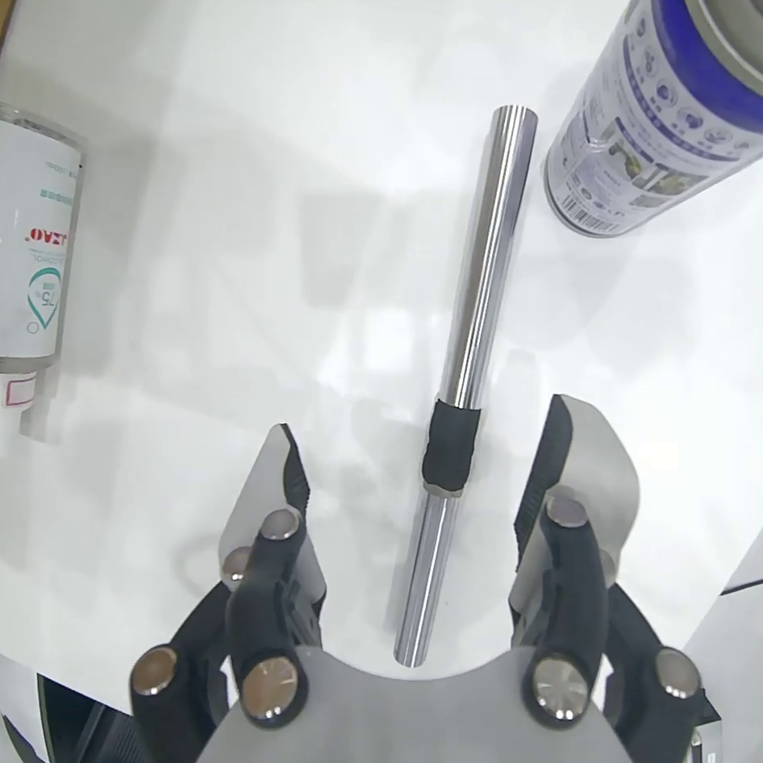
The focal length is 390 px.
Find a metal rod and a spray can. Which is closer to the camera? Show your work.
Metal rod: pixel (485, 277), depth: about 13.9 cm
Spray can: pixel (703, 109), depth: about 6.2 cm
Depths: 6.2 < 13.9
Closer to the camera: spray can
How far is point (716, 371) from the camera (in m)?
0.155
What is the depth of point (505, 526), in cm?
17.5
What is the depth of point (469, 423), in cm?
14.8
